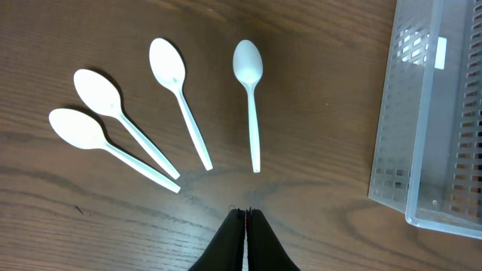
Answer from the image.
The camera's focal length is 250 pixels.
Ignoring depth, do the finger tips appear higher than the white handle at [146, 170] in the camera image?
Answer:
no
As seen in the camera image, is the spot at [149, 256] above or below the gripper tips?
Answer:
below
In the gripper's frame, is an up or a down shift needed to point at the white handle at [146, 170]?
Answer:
down
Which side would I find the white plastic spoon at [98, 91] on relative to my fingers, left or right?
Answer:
left
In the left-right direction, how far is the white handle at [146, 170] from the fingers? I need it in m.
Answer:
0.115 meters left
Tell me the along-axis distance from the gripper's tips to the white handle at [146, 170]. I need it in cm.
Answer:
17.2 centimeters
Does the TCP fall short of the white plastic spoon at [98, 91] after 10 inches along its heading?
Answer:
no
